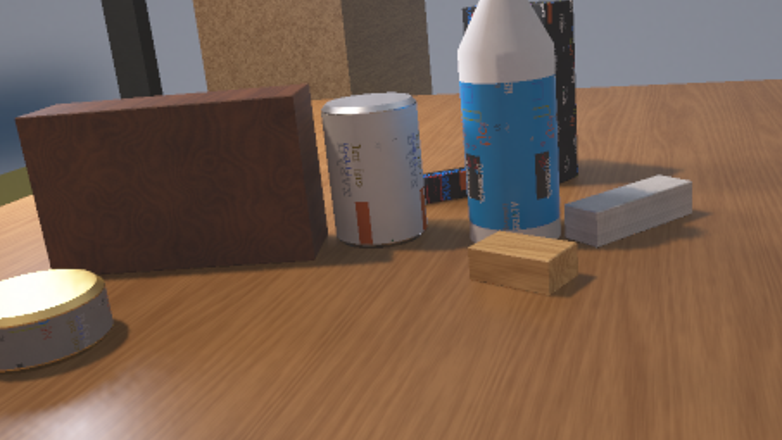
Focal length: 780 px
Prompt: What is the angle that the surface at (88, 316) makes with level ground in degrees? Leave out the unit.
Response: 90

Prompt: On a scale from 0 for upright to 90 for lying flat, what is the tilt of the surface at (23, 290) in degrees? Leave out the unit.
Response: 90

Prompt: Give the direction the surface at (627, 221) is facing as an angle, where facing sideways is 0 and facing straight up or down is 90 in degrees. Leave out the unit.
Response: 0

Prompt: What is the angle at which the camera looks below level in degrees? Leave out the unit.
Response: 17

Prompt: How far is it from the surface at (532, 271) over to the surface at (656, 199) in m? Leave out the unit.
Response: 0.15

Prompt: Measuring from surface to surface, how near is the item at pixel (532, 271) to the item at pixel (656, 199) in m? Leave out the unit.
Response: 0.05

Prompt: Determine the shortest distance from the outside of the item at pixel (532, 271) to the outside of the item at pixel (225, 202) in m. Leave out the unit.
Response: 0.13

